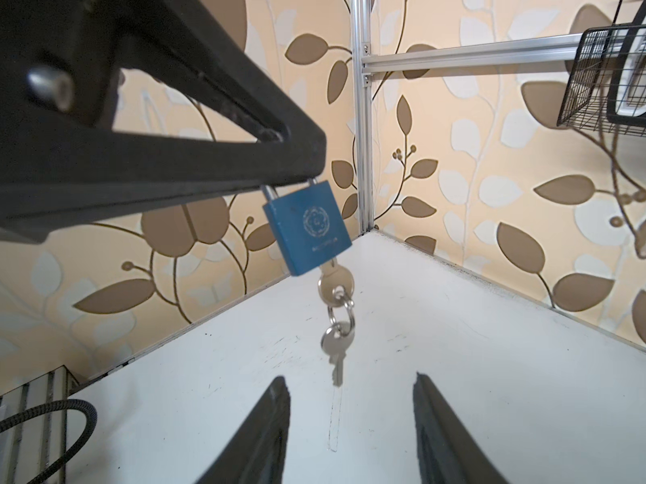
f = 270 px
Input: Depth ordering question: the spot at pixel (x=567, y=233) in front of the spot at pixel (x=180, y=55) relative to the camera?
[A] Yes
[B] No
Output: [B]
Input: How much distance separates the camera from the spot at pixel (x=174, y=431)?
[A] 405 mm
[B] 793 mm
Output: [A]
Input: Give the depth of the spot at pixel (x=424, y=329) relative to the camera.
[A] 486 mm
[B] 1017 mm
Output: [A]
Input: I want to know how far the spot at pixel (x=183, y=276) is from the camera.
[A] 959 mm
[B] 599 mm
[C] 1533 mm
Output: [B]
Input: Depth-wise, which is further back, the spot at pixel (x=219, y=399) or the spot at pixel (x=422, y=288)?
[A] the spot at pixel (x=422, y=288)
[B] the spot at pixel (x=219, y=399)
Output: [A]
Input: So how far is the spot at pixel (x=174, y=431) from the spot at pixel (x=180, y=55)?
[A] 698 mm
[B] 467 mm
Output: [B]
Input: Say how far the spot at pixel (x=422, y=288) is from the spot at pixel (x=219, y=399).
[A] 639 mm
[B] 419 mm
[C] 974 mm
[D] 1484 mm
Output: [B]
